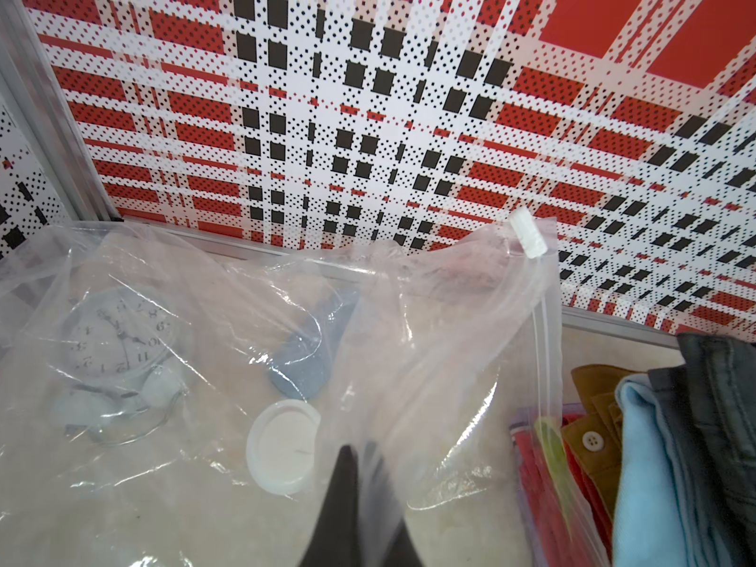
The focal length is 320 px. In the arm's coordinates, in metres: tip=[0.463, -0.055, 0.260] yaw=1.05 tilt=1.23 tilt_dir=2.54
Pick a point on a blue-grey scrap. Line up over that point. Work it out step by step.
Blue-grey scrap: at (306, 353)
Spot straight below the gripper: (295, 548)
Offset right in the image ≈ -0.009 m (as if seen from straight overhead; perspective puts the point's pixel right of the landing spot)
Offset up in the image ≈ 0.171 m
Image right, in the arm's axes = (cos(yaw), sin(yaw)) = (cos(1.05), sin(1.05)) = (0.498, 0.867)
Image up, in the arm's axes = (-sin(yaw), cos(yaw)) = (-0.867, 0.498)
Move = offset right × image right + offset up × image up = -0.009 × (0.498, 0.867) + 0.171 × (-0.867, 0.498) = (-0.153, 0.077) m
Target = tip + move = (0.463, -0.055) + (-0.153, 0.077) = (0.310, 0.022) m
Distance to move = √((-0.153)² + 0.077²) = 0.171 m
Already lined up (within 0.02 m)? 0.171 ≥ 0.02, so no
